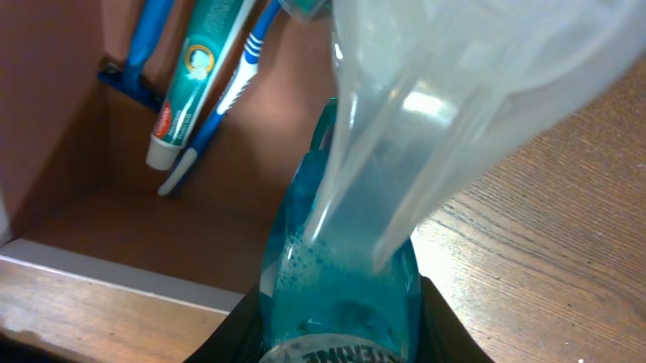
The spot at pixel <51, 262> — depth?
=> 16.0 centimeters.
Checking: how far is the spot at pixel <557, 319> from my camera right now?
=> 26.1 centimeters.
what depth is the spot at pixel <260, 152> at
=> 22.4 centimeters.
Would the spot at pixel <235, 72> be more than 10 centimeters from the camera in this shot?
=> Yes.
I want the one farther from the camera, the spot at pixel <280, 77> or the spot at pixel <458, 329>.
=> The spot at pixel <280, 77>.
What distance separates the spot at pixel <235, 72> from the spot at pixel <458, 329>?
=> 17.7 centimeters.
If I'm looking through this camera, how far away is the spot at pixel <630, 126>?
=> 19.6 centimeters.
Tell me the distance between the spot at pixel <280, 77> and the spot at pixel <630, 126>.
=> 21.4 centimeters.
